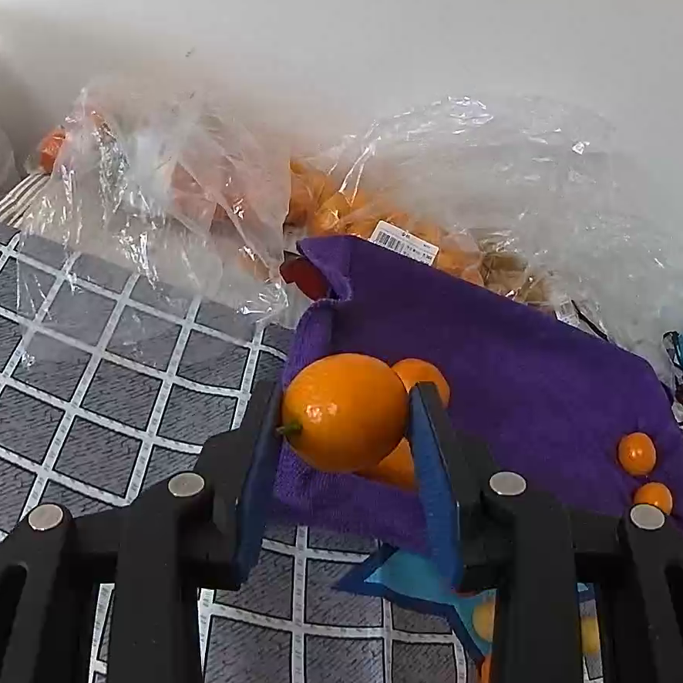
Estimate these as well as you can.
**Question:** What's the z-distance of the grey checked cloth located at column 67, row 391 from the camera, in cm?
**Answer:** Estimated at 20.8cm.

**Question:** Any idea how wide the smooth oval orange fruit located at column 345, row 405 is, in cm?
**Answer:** 3.0cm wide.

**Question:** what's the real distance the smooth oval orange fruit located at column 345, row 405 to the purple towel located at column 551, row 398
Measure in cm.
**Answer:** It comes to 30.3cm.

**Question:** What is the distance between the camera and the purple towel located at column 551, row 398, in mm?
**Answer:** The purple towel located at column 551, row 398 sits about 347mm away.

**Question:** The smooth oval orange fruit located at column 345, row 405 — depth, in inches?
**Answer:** Around 4.1in.

